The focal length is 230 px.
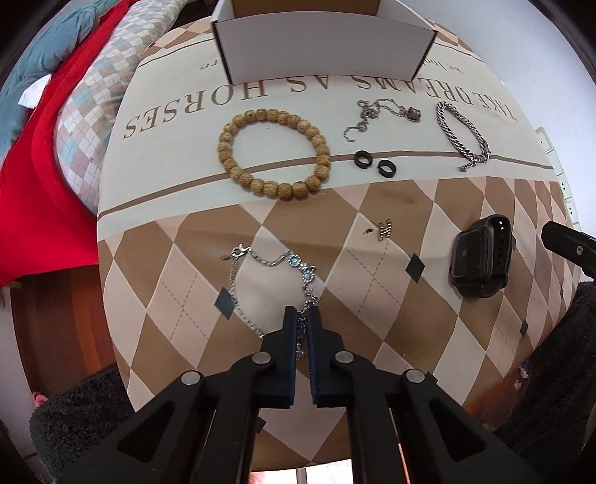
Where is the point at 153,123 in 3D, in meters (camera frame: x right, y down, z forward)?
(-0.133, -0.118, 0.152)

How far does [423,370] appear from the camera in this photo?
0.12 m

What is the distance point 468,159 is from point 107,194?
319mm

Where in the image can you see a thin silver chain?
[376,111]

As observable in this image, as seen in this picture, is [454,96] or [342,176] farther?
[454,96]

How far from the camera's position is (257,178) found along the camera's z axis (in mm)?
138

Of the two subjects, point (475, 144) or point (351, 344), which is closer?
point (351, 344)

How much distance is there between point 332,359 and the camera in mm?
74

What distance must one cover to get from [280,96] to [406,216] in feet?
0.45

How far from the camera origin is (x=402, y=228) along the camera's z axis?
139 mm

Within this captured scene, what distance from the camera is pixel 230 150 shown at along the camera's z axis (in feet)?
0.48

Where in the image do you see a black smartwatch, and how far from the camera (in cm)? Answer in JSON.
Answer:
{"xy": [478, 255], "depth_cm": 11.0}

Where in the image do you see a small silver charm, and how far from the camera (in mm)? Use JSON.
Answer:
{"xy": [384, 228], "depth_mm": 138}

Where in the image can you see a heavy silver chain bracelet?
(462, 130)

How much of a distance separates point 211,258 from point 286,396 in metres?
0.10

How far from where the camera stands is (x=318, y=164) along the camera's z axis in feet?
0.46

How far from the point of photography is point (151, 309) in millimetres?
128

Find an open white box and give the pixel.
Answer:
(324, 48)

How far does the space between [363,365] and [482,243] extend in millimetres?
109

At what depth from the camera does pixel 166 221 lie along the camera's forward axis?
0.450 feet

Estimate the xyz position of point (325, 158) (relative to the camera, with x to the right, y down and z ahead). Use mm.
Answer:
(17, -62, 140)

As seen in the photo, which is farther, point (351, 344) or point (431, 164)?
point (431, 164)

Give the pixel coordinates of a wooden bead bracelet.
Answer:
(273, 154)
